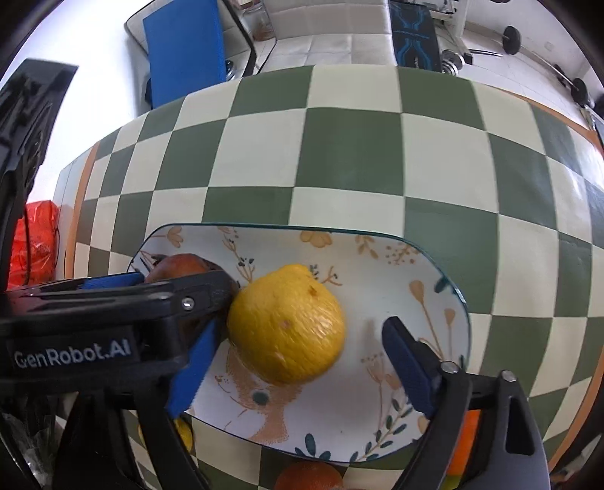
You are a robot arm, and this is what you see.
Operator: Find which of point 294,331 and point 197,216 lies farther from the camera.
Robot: point 197,216
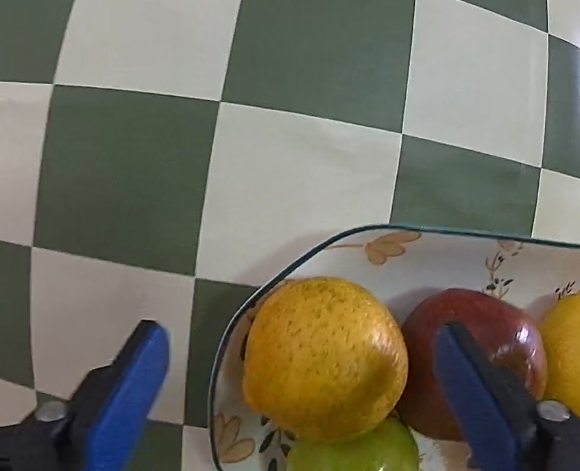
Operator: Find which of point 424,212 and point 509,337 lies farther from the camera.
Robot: point 424,212
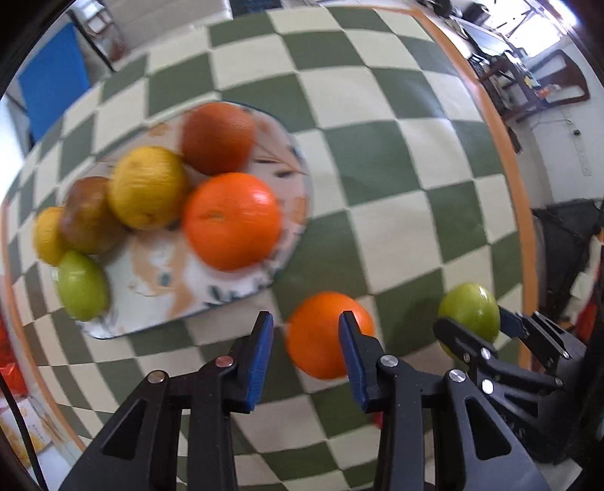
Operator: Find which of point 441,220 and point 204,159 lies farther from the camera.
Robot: point 441,220
